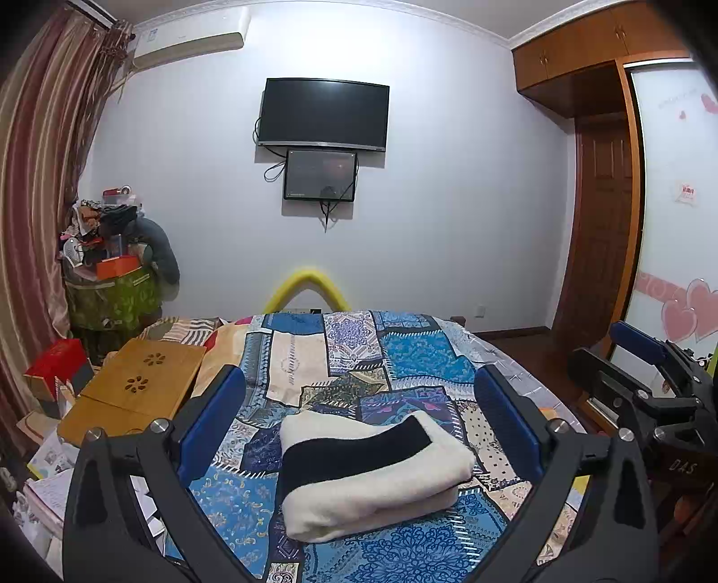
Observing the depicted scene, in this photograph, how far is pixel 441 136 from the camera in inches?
60.63

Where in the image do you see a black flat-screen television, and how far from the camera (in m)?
(323, 114), 1.323 m

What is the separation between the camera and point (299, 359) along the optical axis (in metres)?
0.76

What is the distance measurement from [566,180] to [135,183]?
335.5 cm

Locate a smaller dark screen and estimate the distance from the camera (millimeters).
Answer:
[320, 175], 1425 millimeters

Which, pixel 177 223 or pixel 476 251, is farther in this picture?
pixel 476 251

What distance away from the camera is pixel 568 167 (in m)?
1.77

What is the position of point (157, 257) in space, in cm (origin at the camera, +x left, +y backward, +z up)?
(119.6, -130.4, 18.8)

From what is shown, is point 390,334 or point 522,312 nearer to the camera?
point 390,334

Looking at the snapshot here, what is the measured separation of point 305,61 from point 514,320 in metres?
2.51

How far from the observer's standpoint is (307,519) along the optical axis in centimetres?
21.9

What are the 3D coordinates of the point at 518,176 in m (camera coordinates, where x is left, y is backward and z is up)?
(-1.207, -1.716, 0.854)

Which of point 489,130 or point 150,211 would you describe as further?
point 489,130

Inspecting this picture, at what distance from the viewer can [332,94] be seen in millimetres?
1291

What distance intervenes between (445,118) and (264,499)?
2.01 meters

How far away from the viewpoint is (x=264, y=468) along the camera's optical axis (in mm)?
376

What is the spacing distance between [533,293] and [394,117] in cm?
179.5

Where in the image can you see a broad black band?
[366, 453]

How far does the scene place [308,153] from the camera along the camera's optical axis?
4.513 ft

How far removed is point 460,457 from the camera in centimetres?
24.9
